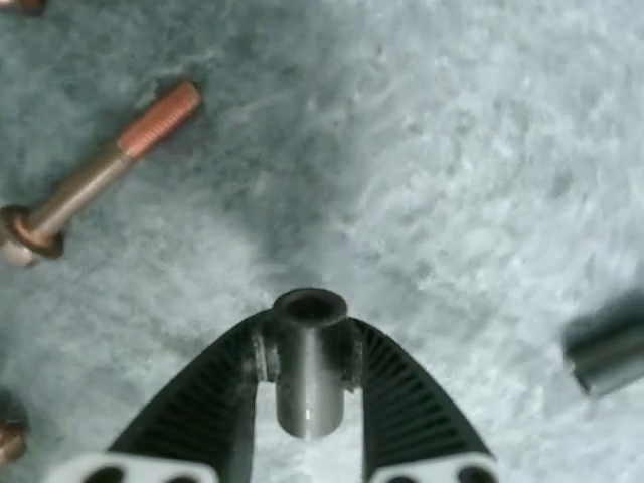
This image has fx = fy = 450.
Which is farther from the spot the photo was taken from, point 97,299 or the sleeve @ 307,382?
Point 97,299
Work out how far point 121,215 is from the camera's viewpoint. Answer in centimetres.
Approximately 14.7 centimetres
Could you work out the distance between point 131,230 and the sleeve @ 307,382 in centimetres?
Approximately 8.0 centimetres
